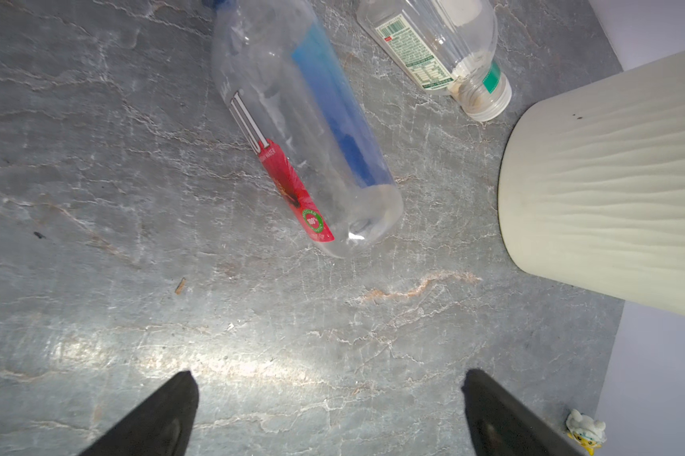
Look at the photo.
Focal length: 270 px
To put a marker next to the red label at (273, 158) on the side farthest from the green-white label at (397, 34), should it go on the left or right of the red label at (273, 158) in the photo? left
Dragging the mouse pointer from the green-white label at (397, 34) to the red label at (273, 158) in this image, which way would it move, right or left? left
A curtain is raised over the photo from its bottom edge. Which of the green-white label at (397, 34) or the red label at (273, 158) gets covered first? the red label
